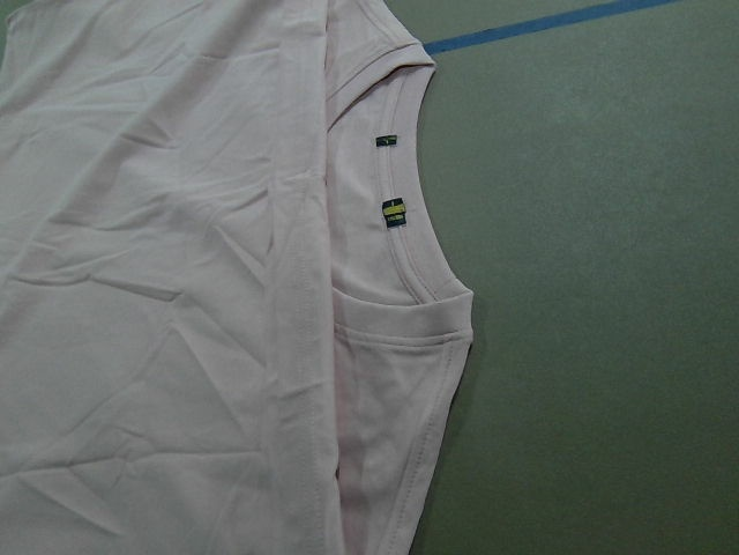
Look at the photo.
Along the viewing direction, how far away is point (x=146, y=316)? approx. 30.9 centimeters
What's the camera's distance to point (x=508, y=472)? approx. 22.6 centimeters
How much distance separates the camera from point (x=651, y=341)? approx. 23.1 centimeters
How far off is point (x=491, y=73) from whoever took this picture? approx. 31.4 centimeters
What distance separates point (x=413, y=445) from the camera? approx. 23.9 centimeters
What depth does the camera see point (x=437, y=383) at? approx. 24.6 centimeters
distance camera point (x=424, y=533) approx. 22.5 centimeters
